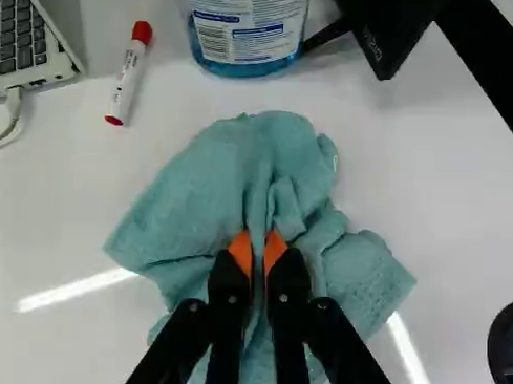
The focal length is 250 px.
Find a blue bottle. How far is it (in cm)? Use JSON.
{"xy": [247, 24], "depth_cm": 20.2}
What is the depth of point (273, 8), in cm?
19.3
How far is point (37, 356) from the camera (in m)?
0.186
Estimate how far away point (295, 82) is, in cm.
26.2
